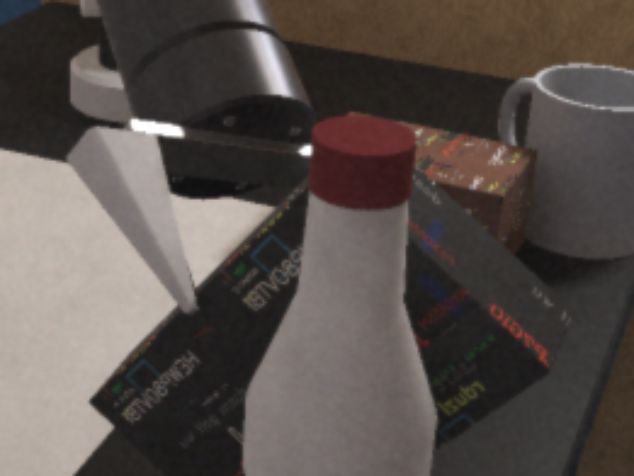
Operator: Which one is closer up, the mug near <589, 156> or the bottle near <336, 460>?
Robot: the bottle
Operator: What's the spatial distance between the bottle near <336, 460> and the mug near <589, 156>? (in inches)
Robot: 17.8 in
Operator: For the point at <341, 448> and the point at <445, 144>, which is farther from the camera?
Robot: the point at <445, 144>
